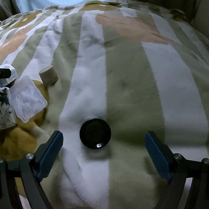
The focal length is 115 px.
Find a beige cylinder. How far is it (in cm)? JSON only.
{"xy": [48, 76], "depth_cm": 19.0}
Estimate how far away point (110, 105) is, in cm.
15.2
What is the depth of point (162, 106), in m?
0.13
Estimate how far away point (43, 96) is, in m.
0.18
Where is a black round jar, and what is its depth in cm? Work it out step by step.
Pixel: (95, 133)
Edge pixels: (79, 133), (111, 133)
Size in pixels = 111 - 79 = 32 px
Physical size: about 3.6 cm
Depth = focal length * physical size / size in pixels = 115 * 3.6 / 32 = 12.9 cm
